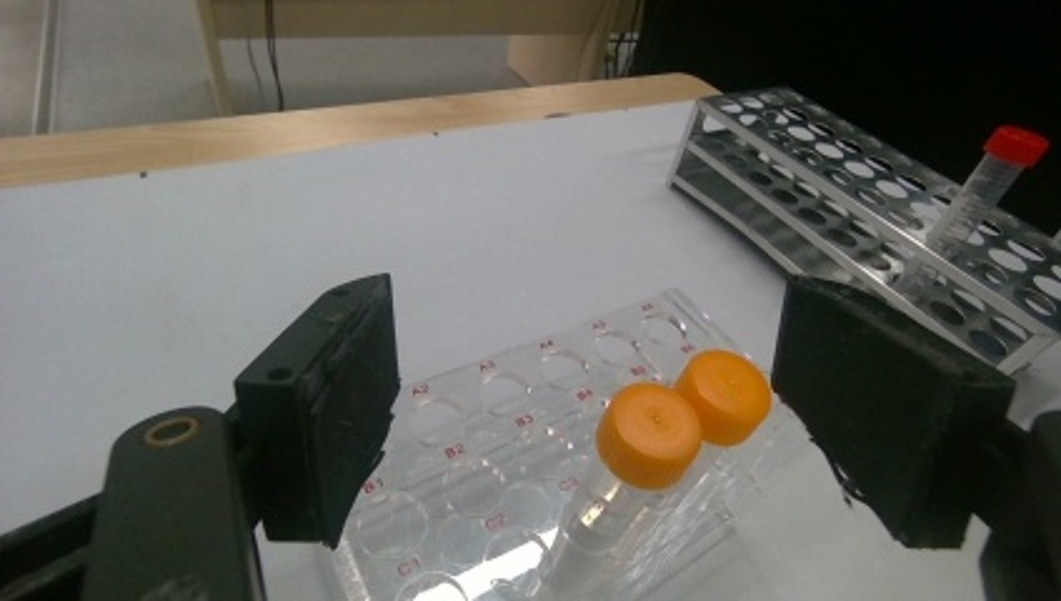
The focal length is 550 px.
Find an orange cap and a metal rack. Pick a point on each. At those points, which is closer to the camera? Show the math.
Orange cap: pixel (649, 424), depth ≈ 11.3 cm
Metal rack: pixel (794, 169), depth ≈ 33.5 cm
Compare the depths: 11.3 < 33.5
Closer: orange cap
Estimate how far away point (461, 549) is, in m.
0.140
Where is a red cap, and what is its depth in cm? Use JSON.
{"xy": [1014, 143], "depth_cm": 24.8}
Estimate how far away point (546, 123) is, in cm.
47.6
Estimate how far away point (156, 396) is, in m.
0.231
